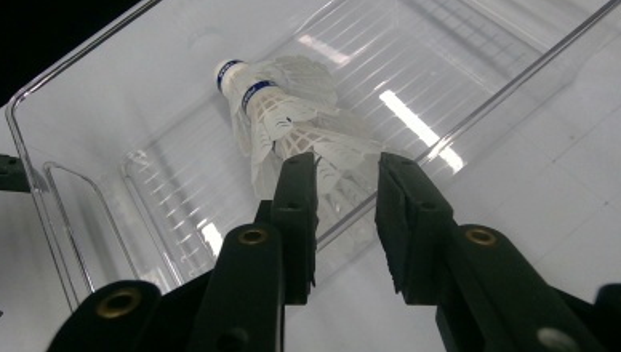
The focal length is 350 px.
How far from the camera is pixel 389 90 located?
214mm

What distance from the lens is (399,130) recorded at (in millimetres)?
202

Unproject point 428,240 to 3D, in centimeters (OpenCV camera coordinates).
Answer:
(2.6, 1.4, 7.6)

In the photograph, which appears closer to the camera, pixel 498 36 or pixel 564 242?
pixel 564 242

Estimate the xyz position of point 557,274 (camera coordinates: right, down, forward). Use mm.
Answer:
(116, 46, 159)

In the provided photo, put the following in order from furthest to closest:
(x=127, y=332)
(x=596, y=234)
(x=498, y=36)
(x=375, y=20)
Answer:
(x=375, y=20) → (x=498, y=36) → (x=596, y=234) → (x=127, y=332)

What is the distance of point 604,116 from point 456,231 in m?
0.17

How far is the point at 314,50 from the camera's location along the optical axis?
0.24m

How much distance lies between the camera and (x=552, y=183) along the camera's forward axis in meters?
0.17

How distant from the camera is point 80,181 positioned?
249mm

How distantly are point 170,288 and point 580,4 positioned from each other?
11.76 inches

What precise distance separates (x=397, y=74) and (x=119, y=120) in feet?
0.67

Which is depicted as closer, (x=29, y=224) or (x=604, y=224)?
(x=604, y=224)

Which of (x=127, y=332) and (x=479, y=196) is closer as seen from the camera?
(x=127, y=332)

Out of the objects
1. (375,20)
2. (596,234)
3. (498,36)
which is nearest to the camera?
(596,234)

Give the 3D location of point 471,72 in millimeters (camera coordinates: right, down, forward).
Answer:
(97, -62, 205)

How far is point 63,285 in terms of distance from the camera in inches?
8.76

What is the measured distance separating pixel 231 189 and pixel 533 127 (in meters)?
0.18

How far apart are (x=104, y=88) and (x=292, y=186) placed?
0.26 meters

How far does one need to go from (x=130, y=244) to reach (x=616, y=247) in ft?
0.86

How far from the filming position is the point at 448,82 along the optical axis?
8.12 inches

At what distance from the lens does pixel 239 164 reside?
8.69 inches

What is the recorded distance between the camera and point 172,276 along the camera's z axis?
0.674ft
